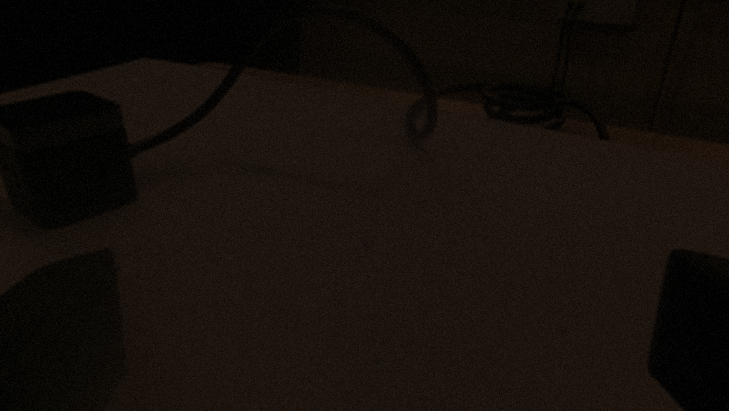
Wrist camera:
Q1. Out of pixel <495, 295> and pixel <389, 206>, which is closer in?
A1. pixel <495, 295>

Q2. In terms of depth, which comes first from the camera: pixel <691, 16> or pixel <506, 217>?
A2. pixel <506, 217>

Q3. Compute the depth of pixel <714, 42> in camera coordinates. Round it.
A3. 1.32 m

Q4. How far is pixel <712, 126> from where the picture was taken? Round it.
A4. 1.38 m

